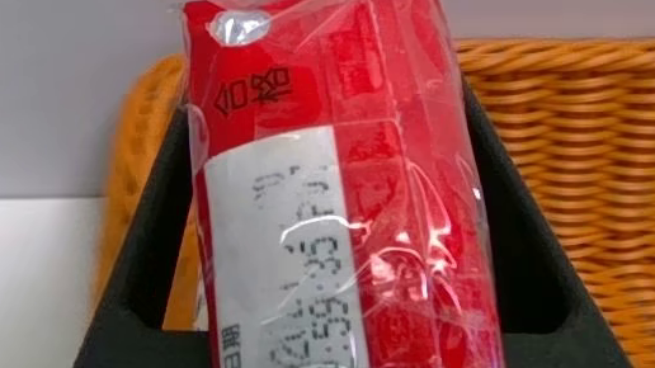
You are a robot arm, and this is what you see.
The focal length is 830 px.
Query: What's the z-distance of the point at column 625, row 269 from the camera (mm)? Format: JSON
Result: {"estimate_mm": 331}
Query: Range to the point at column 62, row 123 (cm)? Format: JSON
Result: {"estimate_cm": 30.5}
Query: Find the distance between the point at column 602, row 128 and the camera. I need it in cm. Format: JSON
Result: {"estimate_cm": 29.5}
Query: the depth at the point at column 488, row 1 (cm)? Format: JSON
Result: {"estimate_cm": 27.3}
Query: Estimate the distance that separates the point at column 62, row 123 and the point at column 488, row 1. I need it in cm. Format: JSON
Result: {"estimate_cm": 16.1}
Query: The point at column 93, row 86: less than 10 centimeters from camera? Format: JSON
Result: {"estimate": false}
